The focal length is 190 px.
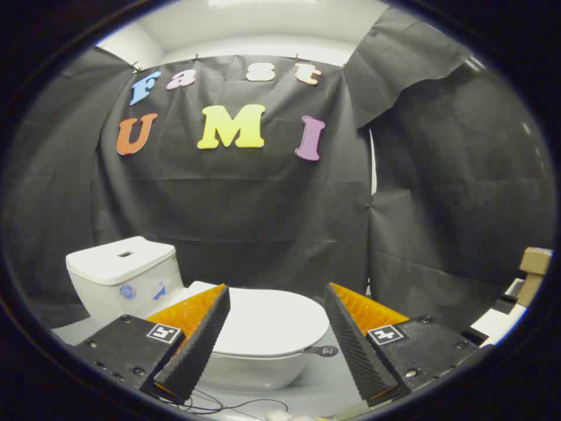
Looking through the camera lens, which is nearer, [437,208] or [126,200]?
[437,208]

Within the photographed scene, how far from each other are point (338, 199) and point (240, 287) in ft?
2.883

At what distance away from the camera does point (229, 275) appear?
1.094 metres

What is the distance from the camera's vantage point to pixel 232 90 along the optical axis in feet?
3.130

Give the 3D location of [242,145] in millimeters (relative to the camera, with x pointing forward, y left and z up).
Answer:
(1001, 215, 426)

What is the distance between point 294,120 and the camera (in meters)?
1.025

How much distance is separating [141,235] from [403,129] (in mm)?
1654

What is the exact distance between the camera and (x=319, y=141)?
1.046 metres

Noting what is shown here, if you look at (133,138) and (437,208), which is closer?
(437,208)

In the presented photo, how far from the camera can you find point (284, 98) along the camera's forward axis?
38.65 inches

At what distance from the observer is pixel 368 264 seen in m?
0.976

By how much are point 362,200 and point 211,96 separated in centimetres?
120.0

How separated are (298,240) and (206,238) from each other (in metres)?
0.551

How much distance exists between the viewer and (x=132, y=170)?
94.2cm

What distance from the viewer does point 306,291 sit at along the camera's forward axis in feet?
3.676

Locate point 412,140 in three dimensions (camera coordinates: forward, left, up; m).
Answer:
(0.620, -0.578, 0.356)
